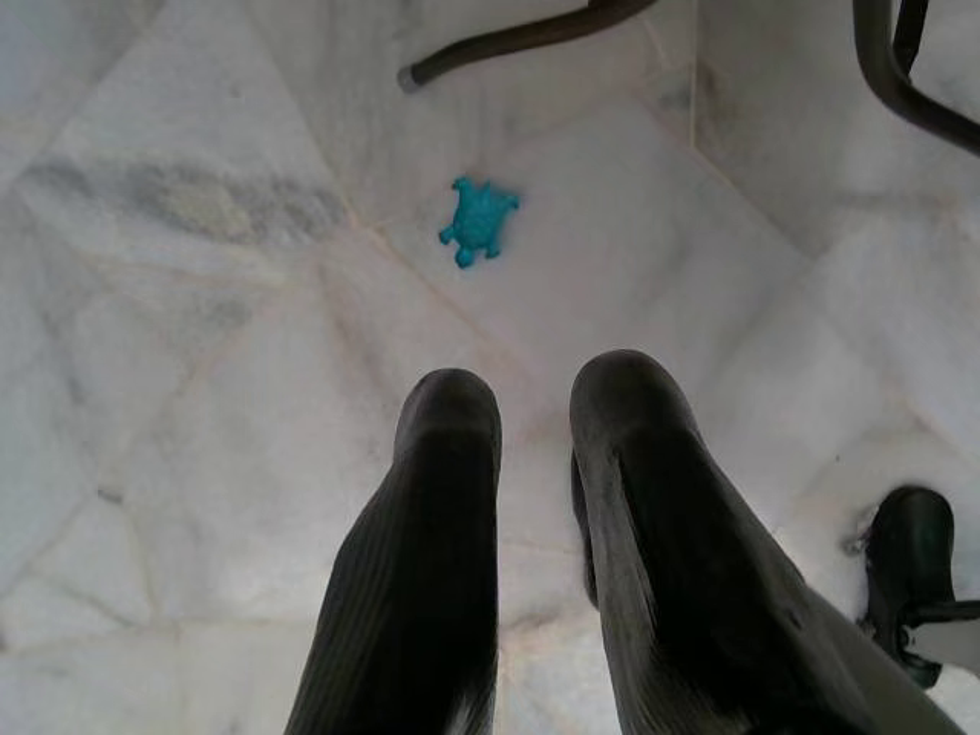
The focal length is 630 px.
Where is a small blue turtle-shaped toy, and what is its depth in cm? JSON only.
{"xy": [476, 218], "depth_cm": 65.3}
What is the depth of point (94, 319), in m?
0.726
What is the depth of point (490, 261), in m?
0.668
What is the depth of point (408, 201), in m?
0.680
